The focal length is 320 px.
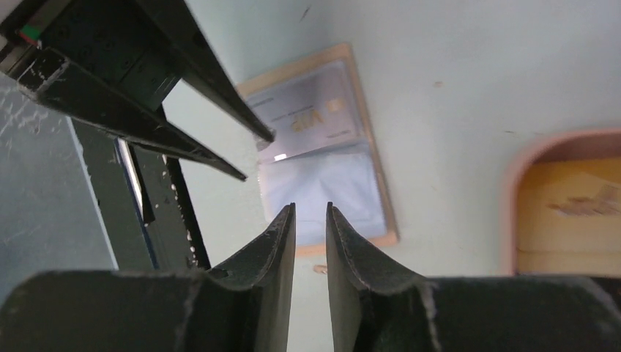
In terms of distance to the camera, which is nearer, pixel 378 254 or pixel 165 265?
pixel 378 254

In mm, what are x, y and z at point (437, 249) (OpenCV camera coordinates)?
(94, 55, 238)

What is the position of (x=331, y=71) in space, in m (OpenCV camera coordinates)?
(0.014, -0.080, 0.242)

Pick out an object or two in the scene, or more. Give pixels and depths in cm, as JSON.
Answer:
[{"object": "orange-yellow card", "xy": [570, 213], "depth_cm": 18.6}]

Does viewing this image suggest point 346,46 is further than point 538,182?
Yes

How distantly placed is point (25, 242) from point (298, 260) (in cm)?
41.5

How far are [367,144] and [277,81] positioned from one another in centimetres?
9.1

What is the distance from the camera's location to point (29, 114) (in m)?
0.39

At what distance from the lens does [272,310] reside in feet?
0.22

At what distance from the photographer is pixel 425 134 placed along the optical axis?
22.8cm

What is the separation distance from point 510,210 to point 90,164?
0.41m

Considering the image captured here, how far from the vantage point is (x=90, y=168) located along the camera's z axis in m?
0.36

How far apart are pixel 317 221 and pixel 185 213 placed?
147 millimetres

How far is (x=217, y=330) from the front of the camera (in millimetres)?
41

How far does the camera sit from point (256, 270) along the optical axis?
0.08m

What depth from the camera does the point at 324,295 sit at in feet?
0.92

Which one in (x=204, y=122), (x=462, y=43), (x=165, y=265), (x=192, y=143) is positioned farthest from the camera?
(x=165, y=265)

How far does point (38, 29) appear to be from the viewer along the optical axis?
120 mm
